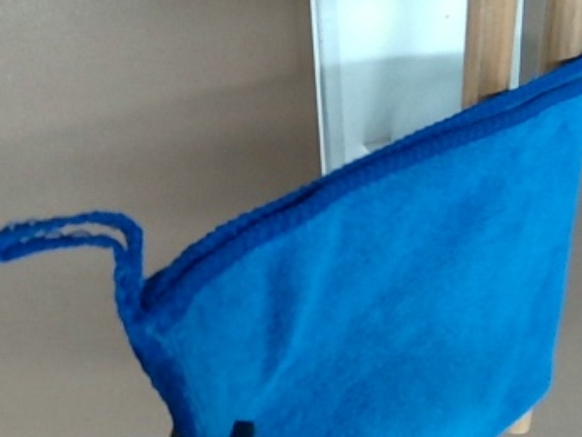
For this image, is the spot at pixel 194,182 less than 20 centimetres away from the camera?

No.

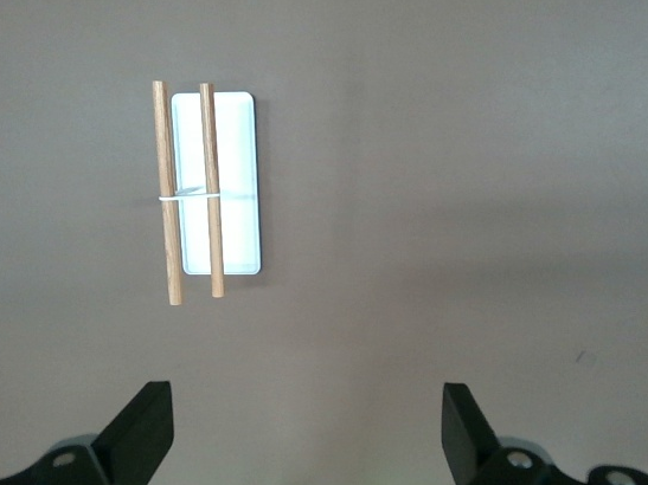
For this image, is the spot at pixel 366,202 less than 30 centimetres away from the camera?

No.

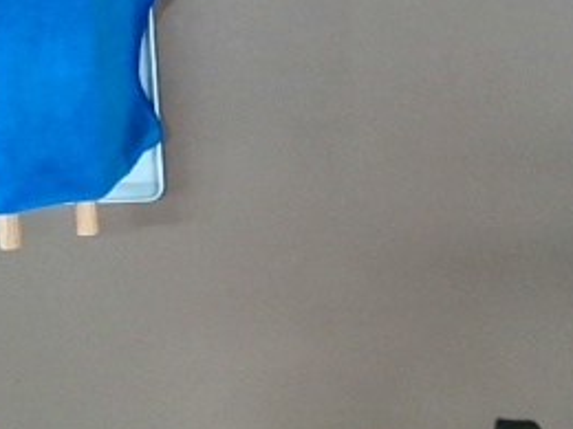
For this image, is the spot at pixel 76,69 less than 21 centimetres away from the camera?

No.

